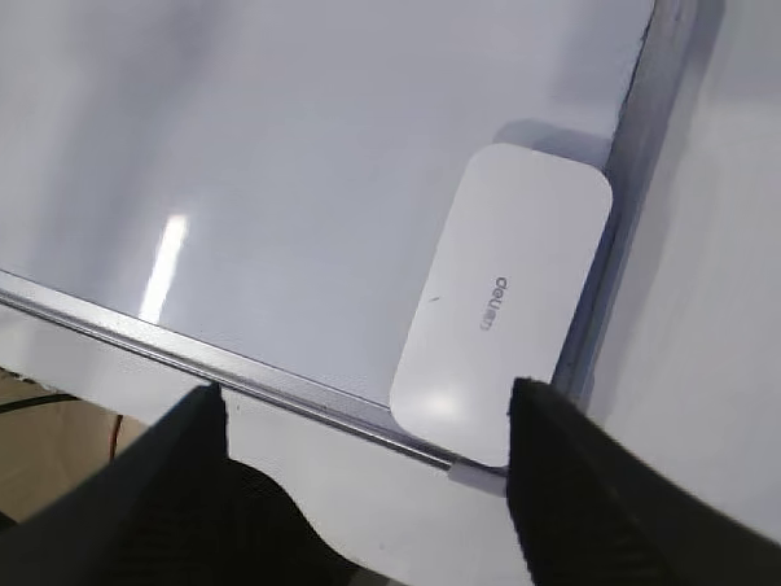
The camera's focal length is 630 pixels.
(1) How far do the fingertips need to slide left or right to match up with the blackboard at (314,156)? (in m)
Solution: Left by 0.021 m
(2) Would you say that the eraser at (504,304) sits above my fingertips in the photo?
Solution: Yes
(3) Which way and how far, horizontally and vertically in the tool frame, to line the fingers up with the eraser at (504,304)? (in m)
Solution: Right by 0.059 m / down by 0.038 m
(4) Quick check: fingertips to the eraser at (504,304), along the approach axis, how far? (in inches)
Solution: 5.0 in
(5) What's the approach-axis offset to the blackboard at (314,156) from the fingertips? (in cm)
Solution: 21.8 cm
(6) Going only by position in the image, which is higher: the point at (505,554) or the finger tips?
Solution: The finger tips
